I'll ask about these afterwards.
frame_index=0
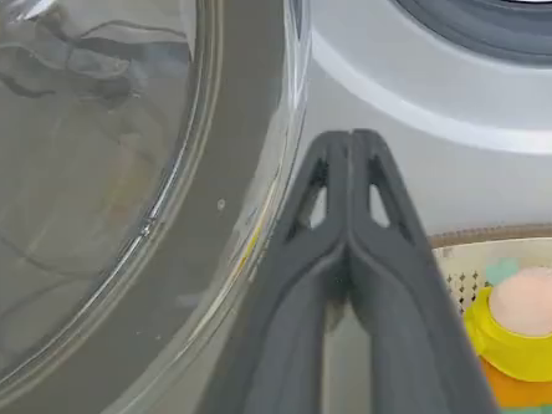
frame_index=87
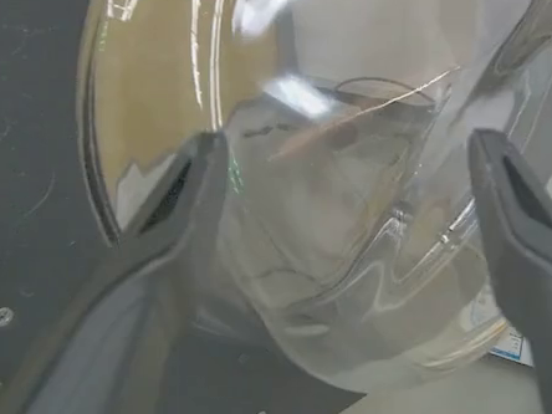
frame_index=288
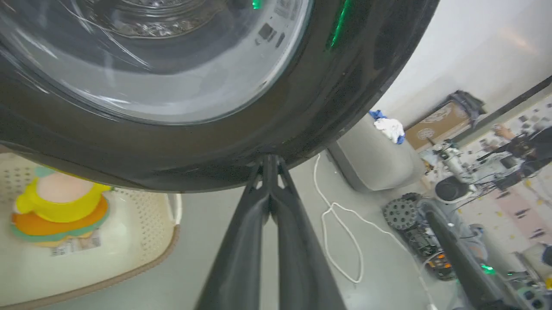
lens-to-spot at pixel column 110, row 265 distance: 40.2 centimeters.
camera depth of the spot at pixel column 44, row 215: 33.0 centimeters.
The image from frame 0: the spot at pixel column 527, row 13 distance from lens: 44.5 centimeters.
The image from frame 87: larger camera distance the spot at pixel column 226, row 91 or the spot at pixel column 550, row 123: The spot at pixel column 550, row 123.
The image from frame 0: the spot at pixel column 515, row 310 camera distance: 50.5 centimeters.
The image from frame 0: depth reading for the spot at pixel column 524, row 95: 47.7 centimeters.
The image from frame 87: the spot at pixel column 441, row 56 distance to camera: 24.1 centimeters.
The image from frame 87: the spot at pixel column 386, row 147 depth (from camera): 24.5 centimeters.
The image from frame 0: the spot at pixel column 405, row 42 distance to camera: 46.6 centimeters.
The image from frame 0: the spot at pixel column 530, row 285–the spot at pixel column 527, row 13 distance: 22.6 centimeters.
